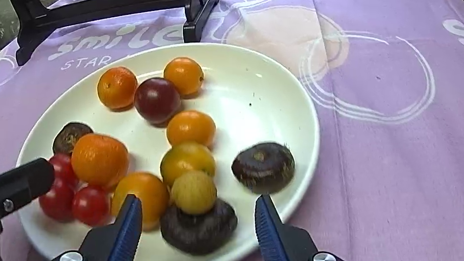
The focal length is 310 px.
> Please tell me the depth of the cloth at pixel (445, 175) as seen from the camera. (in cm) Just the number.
17.3
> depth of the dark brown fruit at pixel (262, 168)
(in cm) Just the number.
19.4
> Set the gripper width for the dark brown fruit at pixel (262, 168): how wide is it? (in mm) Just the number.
40
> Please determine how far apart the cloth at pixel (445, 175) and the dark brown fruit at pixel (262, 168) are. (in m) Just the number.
0.148
